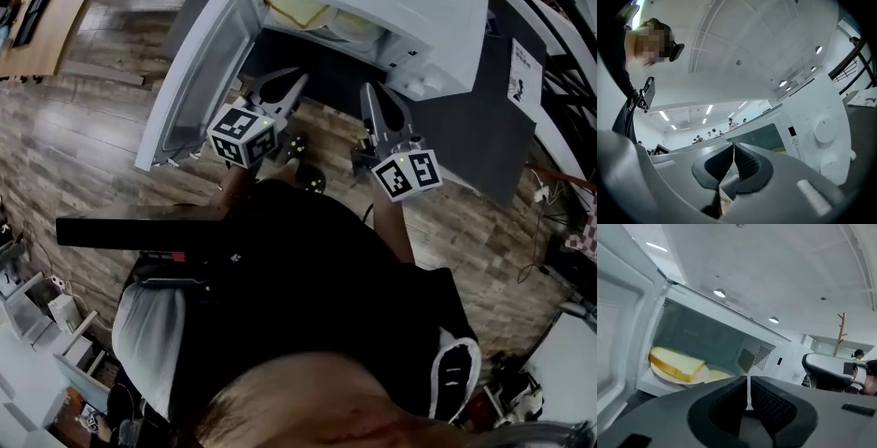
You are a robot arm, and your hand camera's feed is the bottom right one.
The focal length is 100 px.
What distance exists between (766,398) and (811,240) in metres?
3.063

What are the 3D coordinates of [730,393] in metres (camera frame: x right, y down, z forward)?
(-0.006, 0.048, 0.082)

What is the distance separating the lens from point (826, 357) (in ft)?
0.417

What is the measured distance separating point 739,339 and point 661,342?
320 millimetres

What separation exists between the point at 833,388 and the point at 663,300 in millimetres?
325

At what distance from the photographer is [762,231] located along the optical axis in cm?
177.8

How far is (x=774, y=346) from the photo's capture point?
0.273 meters

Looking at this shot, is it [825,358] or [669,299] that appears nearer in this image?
[825,358]

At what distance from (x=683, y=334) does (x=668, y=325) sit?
7.5cm

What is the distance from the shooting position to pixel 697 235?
189.0cm

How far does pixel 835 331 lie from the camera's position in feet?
9.941

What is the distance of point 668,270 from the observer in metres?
3.871

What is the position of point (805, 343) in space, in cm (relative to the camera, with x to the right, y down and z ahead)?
(354.4, 43.0, 470.1)

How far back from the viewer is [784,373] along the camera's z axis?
25.9 centimetres

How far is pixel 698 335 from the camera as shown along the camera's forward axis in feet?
1.424

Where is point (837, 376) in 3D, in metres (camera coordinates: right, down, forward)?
(0.142, 0.063, 0.105)

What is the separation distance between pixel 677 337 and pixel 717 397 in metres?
0.410

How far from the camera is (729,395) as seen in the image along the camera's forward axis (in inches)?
3.19

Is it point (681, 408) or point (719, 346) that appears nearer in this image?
point (681, 408)

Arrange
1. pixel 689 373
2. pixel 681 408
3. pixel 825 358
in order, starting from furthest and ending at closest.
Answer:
1. pixel 689 373
2. pixel 825 358
3. pixel 681 408

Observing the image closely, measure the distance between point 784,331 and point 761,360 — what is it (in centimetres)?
595.3

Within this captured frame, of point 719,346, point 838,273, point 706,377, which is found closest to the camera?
point 706,377

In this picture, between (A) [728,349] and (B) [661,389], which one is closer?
(B) [661,389]
